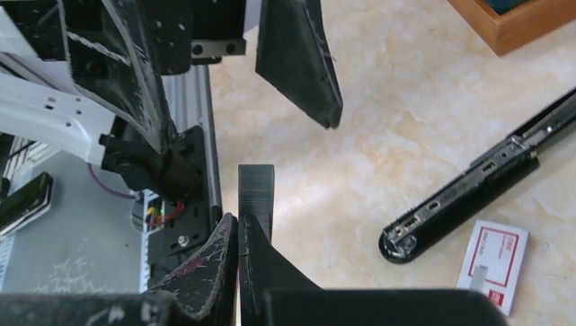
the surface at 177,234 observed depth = 49.3 cm.
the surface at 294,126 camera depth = 50.8 cm.
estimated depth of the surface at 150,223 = 53.8 cm.
